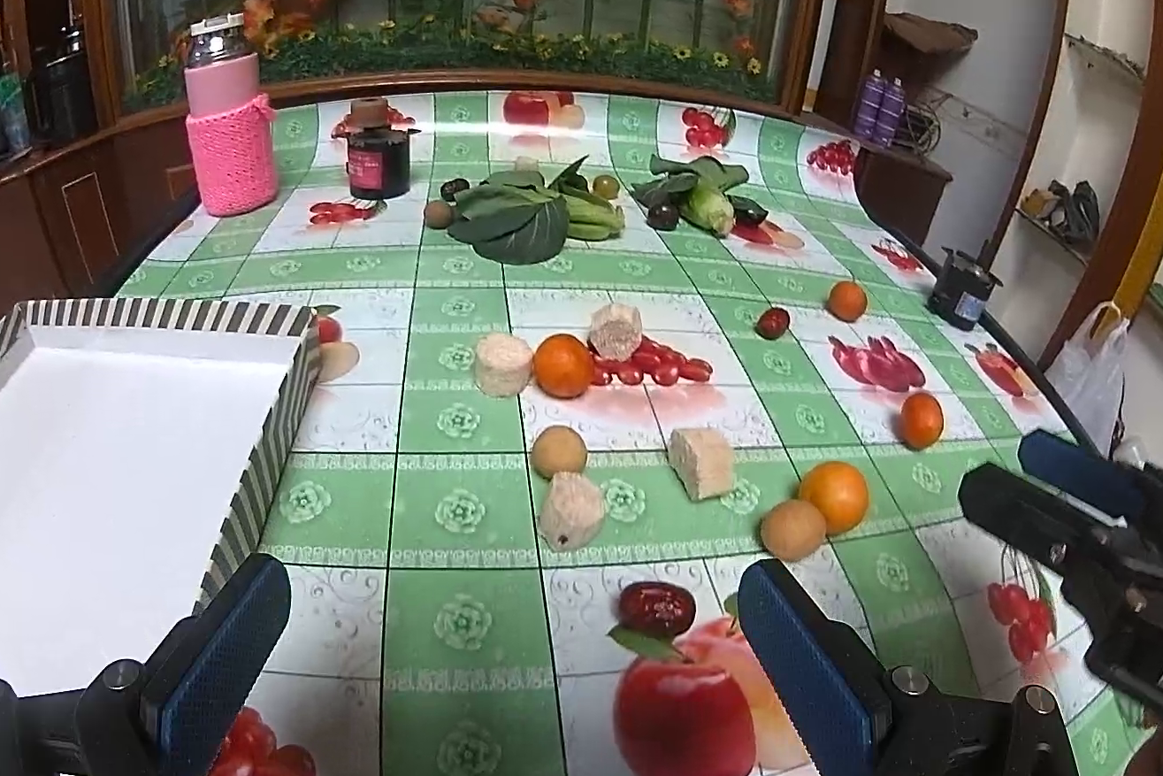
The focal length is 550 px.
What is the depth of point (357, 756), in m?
0.15
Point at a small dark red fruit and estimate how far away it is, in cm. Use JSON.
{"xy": [649, 606], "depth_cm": 17.6}
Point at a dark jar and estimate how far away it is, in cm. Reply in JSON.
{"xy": [378, 151], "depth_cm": 42.4}
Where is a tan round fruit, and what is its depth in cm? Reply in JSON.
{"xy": [561, 450], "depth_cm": 22.7}
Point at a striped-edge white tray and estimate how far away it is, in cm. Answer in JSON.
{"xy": [290, 318], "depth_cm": 26.2}
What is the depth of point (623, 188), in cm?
51.1
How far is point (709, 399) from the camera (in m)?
0.28
